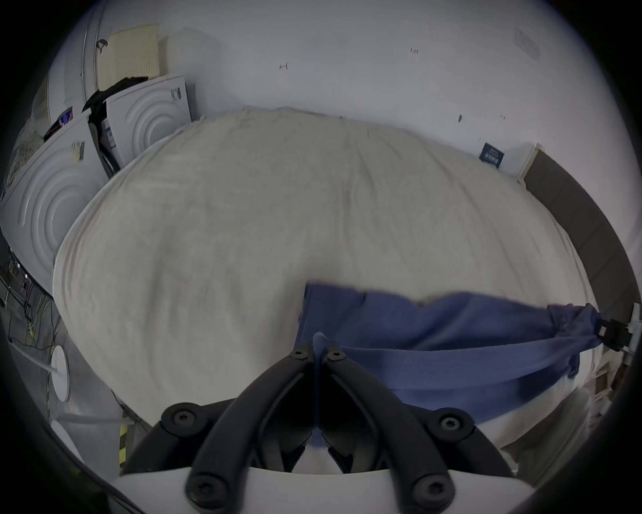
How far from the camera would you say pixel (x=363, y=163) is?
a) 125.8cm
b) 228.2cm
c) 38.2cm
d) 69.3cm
c
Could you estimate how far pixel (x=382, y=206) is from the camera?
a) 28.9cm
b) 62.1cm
a
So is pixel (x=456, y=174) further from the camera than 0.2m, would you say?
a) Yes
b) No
a
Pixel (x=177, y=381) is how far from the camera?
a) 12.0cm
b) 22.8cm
a
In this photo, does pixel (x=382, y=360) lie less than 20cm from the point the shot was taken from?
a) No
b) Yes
b
